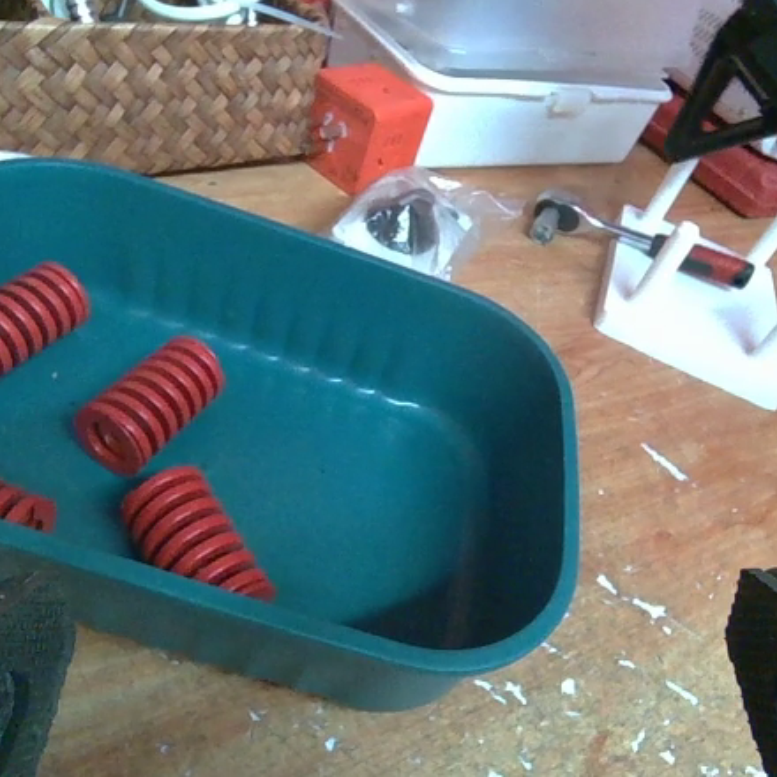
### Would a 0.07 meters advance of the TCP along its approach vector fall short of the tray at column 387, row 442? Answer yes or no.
Yes

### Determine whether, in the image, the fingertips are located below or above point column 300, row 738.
Above

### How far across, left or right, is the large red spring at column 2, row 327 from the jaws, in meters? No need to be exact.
0.15 meters left

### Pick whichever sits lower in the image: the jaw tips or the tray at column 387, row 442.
The jaw tips

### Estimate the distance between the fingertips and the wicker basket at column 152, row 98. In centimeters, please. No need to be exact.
33 centimeters

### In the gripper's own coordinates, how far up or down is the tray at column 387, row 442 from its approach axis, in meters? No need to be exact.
0.09 meters down

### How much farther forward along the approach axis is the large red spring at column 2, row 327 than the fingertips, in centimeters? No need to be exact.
16 centimeters

